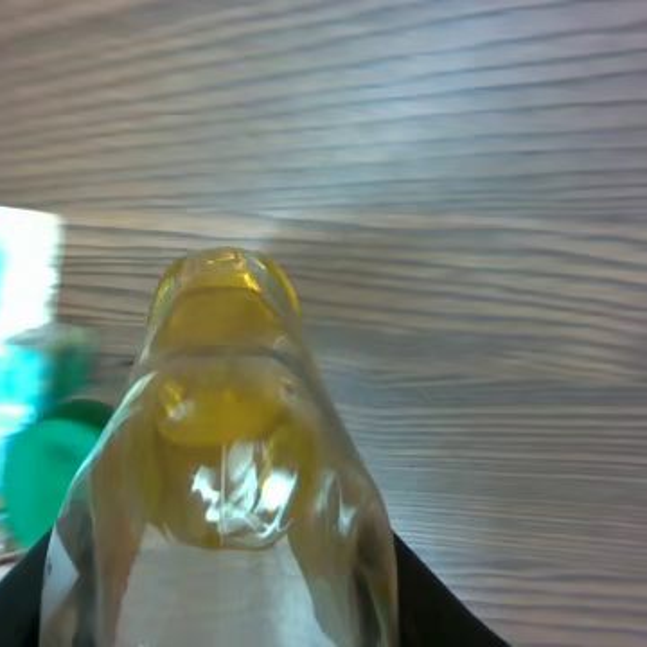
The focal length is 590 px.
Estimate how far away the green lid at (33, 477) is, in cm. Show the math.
Physical size ≈ 5.7 cm
Edge pixels: (8, 524), (75, 399)
Apparent size = √((75 − 8)² + (524 − 399)²) = 142 px
Distance from the camera = focal length × physical size ÷ apparent size = 590 × 5.7 ÷ 142 = 23.7 cm
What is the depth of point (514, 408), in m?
0.264
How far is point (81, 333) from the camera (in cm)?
29.6
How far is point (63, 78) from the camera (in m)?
0.279
